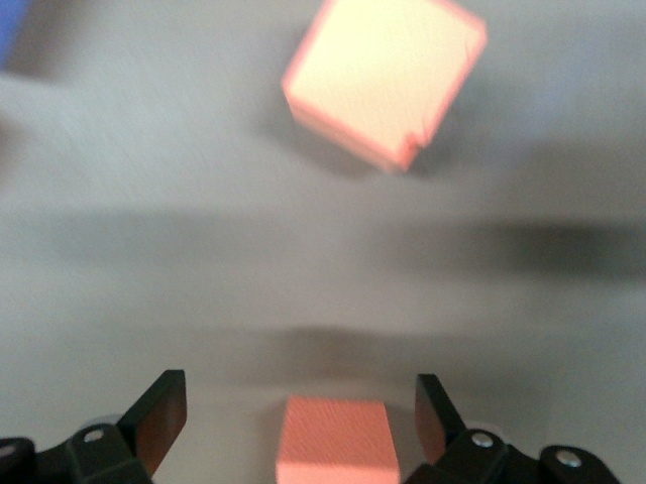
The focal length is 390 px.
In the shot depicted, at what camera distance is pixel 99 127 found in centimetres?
21.5

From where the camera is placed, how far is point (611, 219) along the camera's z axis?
0.220 meters

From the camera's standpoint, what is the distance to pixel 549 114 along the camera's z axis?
0.692 ft

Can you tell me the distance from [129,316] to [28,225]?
0.255ft

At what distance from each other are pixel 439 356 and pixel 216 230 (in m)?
0.152

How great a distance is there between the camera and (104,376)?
24.2cm

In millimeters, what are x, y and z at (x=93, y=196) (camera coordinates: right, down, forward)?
(-133, -29, 222)

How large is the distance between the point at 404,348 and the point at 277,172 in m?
0.128

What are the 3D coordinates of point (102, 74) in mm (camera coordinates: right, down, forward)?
(-122, -94, 211)

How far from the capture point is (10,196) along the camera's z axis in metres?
0.223

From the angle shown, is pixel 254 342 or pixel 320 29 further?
pixel 254 342

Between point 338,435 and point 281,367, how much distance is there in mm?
52

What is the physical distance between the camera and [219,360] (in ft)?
0.784

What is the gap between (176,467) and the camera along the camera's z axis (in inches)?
9.95

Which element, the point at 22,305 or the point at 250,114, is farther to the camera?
the point at 22,305

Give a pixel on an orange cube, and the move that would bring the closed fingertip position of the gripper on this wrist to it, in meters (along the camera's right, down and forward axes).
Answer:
(335, 442), offset (0.015, 0.044, 0.047)

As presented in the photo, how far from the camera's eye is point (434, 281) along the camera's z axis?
228mm

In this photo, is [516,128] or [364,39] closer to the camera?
[364,39]
